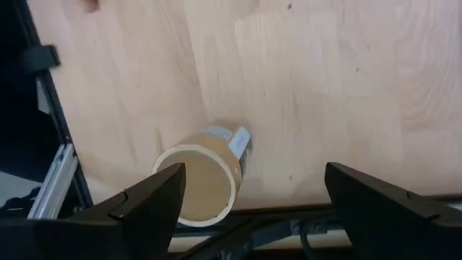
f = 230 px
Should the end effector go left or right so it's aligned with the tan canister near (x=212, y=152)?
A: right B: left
B
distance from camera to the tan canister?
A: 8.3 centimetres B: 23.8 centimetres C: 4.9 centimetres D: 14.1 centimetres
D
